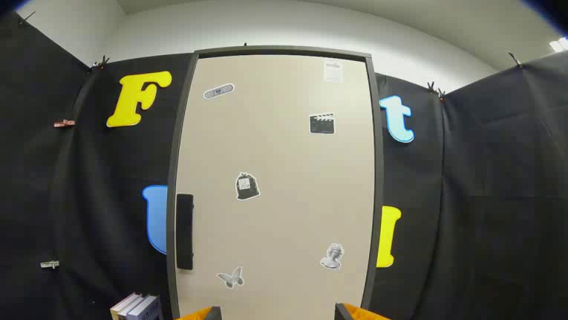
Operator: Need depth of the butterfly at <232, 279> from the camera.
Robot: approx. 37.6 cm
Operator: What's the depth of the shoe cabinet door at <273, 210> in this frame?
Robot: approx. 40.6 cm
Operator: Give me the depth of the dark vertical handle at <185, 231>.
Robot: approx. 38.7 cm
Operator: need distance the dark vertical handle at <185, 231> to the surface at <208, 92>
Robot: approx. 30.5 cm
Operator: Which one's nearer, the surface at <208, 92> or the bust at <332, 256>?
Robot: the bust at <332, 256>
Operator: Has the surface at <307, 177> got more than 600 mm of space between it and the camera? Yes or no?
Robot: no
